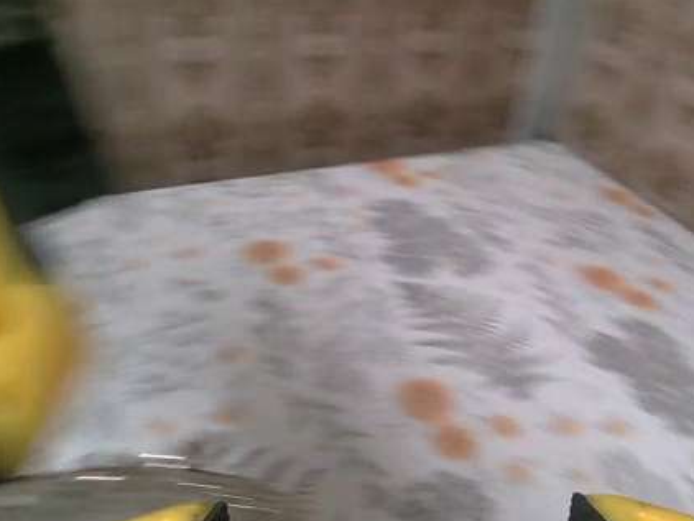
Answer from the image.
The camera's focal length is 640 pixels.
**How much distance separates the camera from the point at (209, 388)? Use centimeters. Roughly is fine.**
The depth is 44cm.

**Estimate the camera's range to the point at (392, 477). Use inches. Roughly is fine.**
The point at (392, 477) sits about 15in away.

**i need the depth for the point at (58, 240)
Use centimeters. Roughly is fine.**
Roughly 58cm from the viewpoint.

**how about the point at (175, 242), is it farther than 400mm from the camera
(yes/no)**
Yes.

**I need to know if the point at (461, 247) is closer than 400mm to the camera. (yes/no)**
No.

